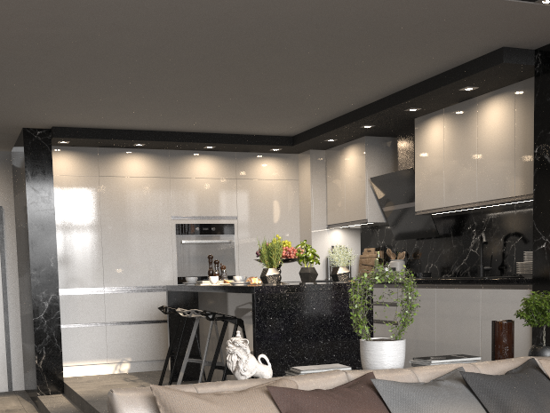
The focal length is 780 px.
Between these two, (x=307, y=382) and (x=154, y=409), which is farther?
(x=307, y=382)

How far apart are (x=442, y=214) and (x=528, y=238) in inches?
36.5

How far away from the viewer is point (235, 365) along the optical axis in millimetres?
3305

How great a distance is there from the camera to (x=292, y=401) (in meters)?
2.76

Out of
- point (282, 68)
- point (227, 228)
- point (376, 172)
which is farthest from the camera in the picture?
point (227, 228)

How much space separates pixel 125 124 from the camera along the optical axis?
7.45m

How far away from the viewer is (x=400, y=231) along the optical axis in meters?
7.71

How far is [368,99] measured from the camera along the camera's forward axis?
6.73 meters

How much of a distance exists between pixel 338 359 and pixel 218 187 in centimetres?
351

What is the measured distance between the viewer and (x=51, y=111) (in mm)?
6772

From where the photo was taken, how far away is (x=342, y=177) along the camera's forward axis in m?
8.29

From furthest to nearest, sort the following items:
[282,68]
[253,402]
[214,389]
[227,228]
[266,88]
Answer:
[227,228] → [266,88] → [282,68] → [214,389] → [253,402]

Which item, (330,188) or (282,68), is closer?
(282,68)

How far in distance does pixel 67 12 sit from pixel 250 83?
193 centimetres

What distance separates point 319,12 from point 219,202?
4124mm

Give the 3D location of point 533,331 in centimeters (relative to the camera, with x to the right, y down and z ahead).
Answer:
(175, 85, 527)

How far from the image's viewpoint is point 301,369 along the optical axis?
11.3 feet

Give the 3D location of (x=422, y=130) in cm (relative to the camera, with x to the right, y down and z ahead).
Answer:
(126, -63, 697)

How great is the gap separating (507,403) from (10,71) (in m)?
4.04

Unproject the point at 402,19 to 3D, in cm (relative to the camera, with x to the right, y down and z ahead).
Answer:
(72, -104, 471)

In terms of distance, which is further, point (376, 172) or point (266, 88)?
point (376, 172)

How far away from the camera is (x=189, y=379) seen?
282 inches

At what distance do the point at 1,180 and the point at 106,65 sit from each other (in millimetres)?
3768
